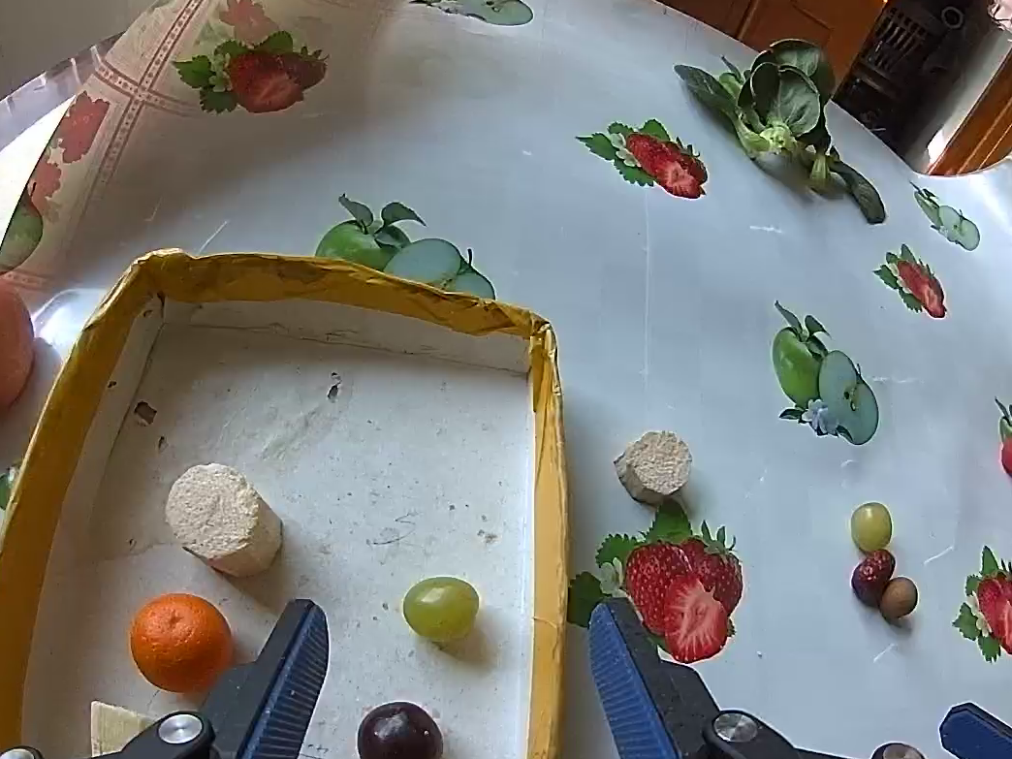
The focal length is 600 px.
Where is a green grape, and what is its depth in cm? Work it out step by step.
Position in the image: (440, 607)
Edges: (405, 596), (474, 619)
Size in the image = sqrt((474 - 405)^2 + (619 - 596)^2) = 73 px
Actual size: about 2.6 cm
Depth = focal length * actual size / size in the image = 600 * 2.6 / 73 = 21.4 cm
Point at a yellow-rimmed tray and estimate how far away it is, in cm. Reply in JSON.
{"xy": [392, 414], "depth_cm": 25.6}
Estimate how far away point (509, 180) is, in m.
0.305
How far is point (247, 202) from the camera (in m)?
0.284
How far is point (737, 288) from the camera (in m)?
0.312
